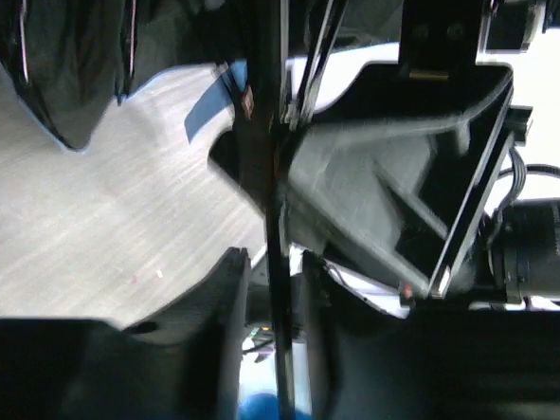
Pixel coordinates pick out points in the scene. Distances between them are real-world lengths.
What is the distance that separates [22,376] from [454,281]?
0.741 ft

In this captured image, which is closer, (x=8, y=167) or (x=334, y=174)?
(x=334, y=174)

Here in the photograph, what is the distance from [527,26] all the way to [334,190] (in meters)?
0.148

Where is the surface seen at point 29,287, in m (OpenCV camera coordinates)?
(-0.226, 0.070, 0.334)

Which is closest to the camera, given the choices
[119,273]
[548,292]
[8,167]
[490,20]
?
[490,20]

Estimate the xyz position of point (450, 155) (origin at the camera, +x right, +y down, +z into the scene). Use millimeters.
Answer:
(65, -21, 141)

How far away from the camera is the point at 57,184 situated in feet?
1.181

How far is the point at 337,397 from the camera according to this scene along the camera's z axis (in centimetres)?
6.2

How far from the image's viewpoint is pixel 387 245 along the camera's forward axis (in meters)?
0.124

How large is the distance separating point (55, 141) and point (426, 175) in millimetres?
358

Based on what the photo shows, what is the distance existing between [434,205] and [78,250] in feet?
1.160

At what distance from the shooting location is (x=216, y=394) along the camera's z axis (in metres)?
0.077

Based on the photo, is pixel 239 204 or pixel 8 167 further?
pixel 239 204

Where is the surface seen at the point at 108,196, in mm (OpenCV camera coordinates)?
(-187, -14, 404)

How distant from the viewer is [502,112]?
0.145 meters

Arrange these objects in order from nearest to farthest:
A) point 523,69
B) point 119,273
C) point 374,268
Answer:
1. point 374,268
2. point 119,273
3. point 523,69

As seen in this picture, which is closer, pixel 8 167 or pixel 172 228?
pixel 8 167

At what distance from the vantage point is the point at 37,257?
1.118 feet

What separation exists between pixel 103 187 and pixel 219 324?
36.9cm

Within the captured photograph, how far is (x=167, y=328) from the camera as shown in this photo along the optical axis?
2.80 inches

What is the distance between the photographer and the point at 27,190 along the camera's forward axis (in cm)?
33.8

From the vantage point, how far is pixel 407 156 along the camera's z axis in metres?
0.126

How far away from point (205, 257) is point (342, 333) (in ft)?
1.535
